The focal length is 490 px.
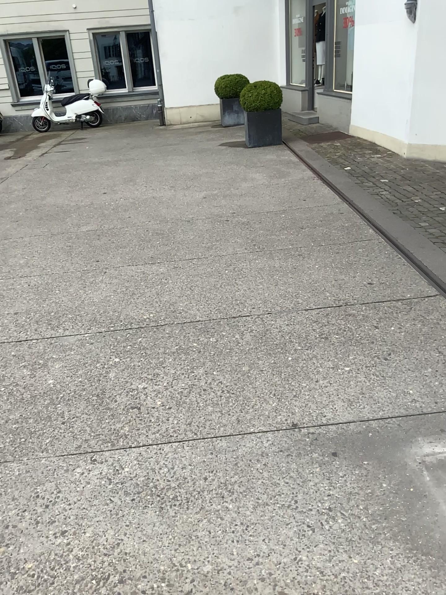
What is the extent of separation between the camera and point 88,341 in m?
3.11

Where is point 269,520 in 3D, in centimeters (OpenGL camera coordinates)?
(18, -85, -182)

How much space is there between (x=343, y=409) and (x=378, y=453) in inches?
12.2

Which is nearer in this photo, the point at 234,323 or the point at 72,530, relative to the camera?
the point at 72,530

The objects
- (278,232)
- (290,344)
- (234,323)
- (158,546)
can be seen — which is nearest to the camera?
(158,546)

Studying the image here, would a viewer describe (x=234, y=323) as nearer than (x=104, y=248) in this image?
Yes

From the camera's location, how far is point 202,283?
3760 mm

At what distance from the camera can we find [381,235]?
4.35 m

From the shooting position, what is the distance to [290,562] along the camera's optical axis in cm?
166

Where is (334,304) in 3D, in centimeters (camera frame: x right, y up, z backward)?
(75, -9, -329)

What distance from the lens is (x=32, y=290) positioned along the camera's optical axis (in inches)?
154

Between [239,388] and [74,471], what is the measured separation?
0.89 m

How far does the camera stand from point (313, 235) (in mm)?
4465

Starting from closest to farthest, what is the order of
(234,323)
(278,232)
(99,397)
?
(99,397), (234,323), (278,232)

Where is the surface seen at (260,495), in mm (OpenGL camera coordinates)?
(149, -797, -1927)

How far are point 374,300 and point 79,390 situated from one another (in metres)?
1.96

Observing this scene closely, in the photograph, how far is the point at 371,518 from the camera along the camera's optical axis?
1.79 meters

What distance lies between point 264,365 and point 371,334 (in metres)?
0.69

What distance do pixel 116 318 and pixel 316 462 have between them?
1.80 metres

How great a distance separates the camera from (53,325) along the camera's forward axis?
3352 millimetres

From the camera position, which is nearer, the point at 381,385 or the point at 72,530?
the point at 72,530

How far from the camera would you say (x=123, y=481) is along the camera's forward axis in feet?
6.73

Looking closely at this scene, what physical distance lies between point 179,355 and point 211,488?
1.02 m
